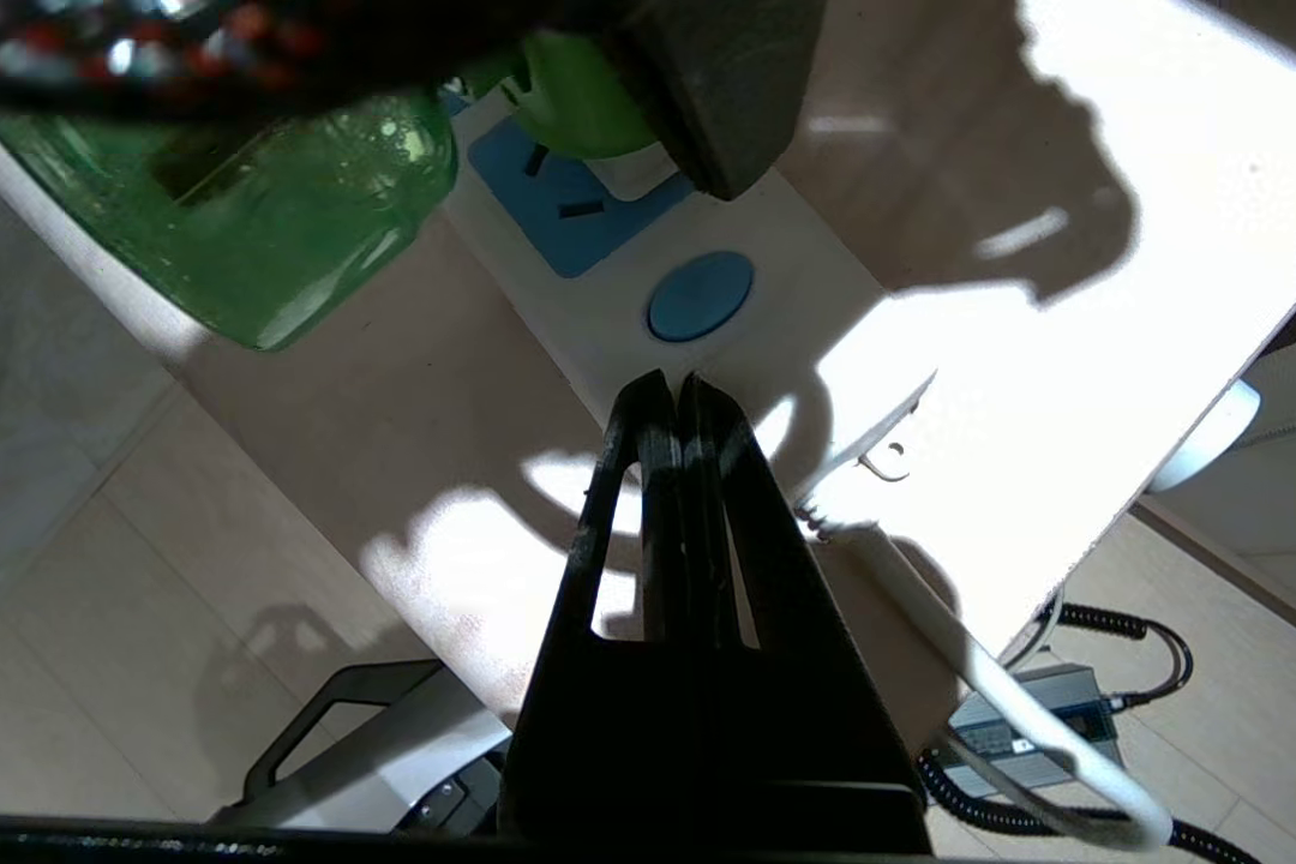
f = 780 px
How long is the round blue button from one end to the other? The overall length of the round blue button works out to 2.1cm.
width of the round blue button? For the round blue button, the width is 1.3cm.
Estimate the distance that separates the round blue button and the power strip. The power strip lies at a distance from the round blue button of about 1.5cm.
